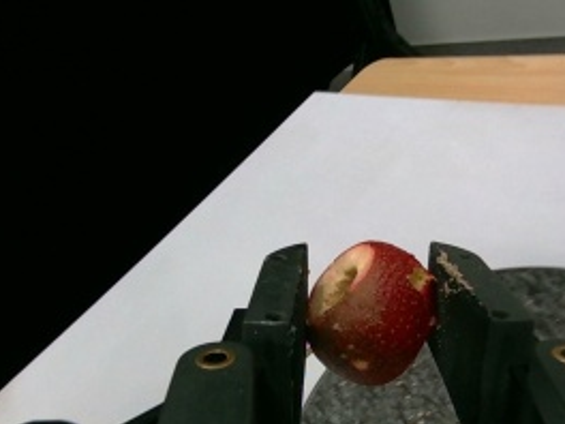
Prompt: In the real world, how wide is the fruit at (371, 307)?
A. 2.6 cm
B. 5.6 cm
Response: A

